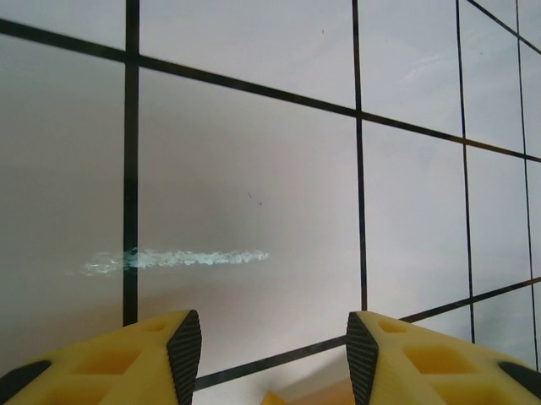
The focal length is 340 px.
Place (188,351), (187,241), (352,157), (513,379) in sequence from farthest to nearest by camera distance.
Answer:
(352,157) > (187,241) > (188,351) > (513,379)

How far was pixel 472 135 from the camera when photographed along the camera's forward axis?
21.6 centimetres

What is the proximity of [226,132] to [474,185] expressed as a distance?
0.178 meters

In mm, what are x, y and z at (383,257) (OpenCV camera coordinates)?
(54, 25, 159)

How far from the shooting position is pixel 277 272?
12.4 centimetres

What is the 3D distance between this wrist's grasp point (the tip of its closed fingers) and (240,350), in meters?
0.028

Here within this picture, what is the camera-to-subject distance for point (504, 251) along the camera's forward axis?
0.235m

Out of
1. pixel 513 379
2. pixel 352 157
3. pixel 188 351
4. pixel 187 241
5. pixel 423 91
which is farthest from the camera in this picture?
pixel 423 91

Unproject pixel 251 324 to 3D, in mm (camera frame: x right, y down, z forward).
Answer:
(-6, 42, 117)

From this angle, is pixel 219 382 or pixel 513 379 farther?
pixel 219 382

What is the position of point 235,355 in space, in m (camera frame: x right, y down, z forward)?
(-0.011, 0.051, 0.112)

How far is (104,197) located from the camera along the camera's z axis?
0.092m

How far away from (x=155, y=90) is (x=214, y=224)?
46 mm

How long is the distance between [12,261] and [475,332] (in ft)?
0.780

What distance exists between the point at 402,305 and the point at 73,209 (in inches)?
5.91

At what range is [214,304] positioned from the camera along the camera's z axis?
0.109 m

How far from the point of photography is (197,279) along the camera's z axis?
0.106 m

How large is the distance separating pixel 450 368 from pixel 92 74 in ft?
0.373

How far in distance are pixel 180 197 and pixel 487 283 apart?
213mm

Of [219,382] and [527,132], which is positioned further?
[527,132]

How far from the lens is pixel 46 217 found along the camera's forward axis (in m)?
0.085

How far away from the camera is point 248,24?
12.2 cm

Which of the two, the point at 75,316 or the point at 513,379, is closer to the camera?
the point at 513,379

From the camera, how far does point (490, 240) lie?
0.224 meters

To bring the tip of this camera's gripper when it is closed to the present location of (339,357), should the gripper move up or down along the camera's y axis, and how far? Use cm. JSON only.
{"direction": "down", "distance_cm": 3.0}

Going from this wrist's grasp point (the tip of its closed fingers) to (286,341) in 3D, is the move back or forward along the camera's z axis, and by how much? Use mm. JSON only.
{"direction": "forward", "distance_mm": 31}

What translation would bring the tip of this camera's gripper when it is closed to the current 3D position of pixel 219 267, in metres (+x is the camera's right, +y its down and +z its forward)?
(-0.018, -0.013, 0.017)
